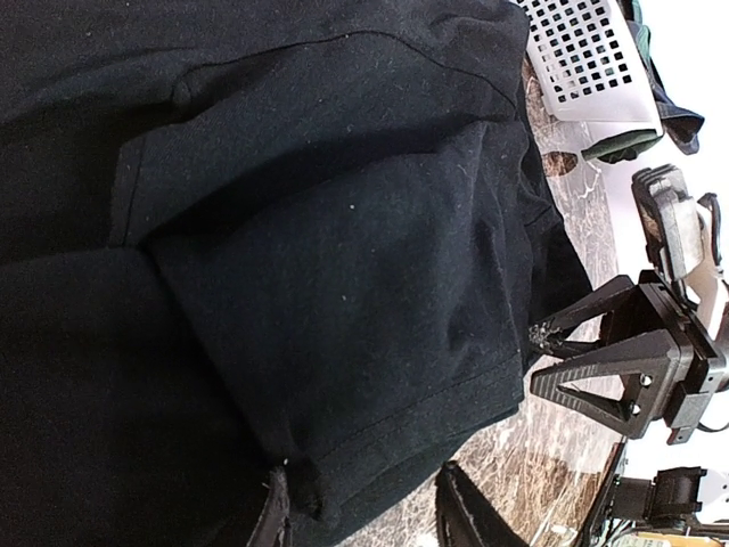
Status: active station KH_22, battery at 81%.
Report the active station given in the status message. KH_22
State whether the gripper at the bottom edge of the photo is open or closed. It is open, with a gap between its two fingers.
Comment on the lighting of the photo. Bright at the right, dark over the fabric
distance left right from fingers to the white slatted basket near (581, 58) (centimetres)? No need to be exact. 19 centimetres right
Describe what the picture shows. A dark garment lies partly folded on a brown, marbled-looking surface, with black robot gripper parts around it and a white perforated basket holding fabric at the top right.
